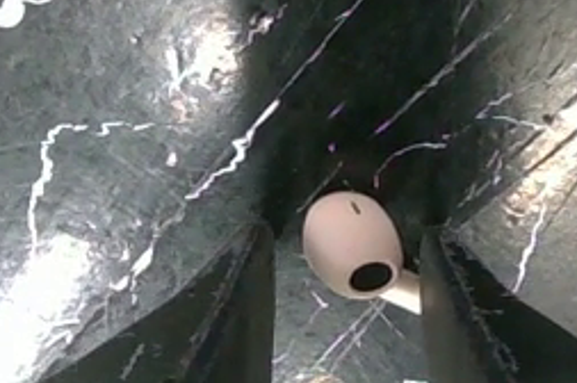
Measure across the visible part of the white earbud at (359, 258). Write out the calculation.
Real size ≈ 1.5 cm
Edge pixels: (318, 276), (400, 242)
Apparent size = √((400 − 318)² + (276 − 242)²) = 89 px
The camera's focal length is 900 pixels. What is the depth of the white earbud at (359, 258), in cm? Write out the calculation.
Depth = focal length × real size ÷ apparent size = 900 × 1.5 ÷ 89 = 15.2 cm
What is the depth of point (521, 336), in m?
0.093
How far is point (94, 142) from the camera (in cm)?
14.7
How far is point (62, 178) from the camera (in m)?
0.151
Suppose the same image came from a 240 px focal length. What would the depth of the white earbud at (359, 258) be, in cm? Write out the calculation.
Depth = focal length × real size ÷ apparent size = 240 × 1.5 ÷ 89 = 4.0 cm
